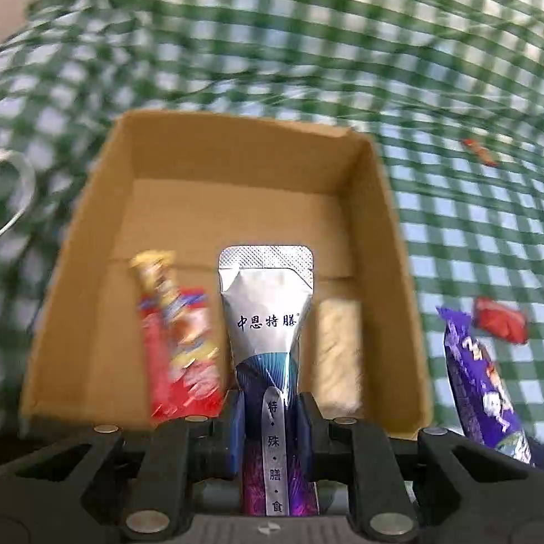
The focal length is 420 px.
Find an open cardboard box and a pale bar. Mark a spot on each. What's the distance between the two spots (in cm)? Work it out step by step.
Open cardboard box: at (228, 157), depth ≈ 46.4 cm
Pale bar: at (340, 358), depth ≈ 35.9 cm
Difference across the image ≈ 24.4 cm
Depth difference = 46.4 - 35.9 = 10.5 cm
Total distance = √(difference across the image² + depth difference²) = √(24.4² + 10.5²) = 26.6 cm
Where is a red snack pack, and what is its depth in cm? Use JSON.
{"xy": [187, 393], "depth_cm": 34.3}
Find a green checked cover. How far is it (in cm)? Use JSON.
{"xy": [507, 68], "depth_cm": 59.1}
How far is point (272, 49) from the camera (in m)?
0.604
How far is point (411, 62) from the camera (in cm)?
60.6
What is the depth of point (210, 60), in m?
0.606
